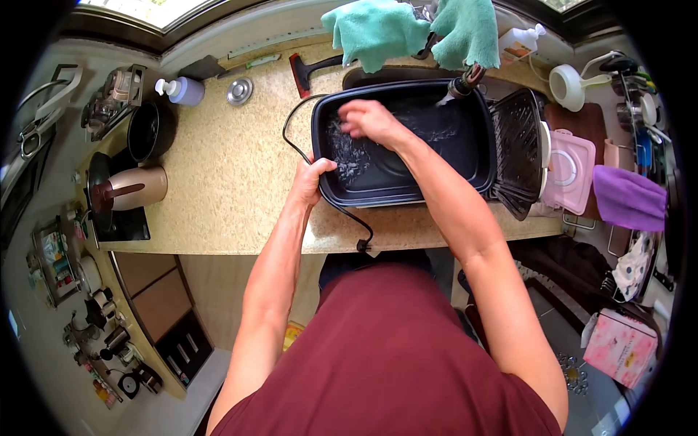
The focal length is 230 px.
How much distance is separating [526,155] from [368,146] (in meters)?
0.344

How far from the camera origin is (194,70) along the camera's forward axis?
0.422 m

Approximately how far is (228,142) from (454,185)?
0.579 meters

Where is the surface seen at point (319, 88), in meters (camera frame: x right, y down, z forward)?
(-0.054, -0.346, 0.492)

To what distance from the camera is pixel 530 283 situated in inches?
54.99

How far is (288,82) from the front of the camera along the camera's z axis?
494mm

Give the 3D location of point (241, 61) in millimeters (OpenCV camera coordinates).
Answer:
(-285, -469, 466)

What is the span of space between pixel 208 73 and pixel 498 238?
800 mm

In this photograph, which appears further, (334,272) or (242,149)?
(334,272)

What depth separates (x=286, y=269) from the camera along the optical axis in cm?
38.4

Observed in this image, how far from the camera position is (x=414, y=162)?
0.336 m

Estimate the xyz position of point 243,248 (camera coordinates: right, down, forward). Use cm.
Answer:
(-30.0, 7.1, 64.1)

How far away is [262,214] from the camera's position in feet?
1.967

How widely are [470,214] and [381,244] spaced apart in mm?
330

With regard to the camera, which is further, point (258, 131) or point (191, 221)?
point (191, 221)

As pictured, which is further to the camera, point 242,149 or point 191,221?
point 191,221

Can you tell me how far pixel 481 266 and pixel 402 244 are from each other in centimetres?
32.7

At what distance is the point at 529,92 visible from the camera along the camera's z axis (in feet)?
0.794

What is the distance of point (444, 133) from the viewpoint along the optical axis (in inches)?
15.88

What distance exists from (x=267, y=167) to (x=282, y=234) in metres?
0.250

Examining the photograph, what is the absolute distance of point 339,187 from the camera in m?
0.482
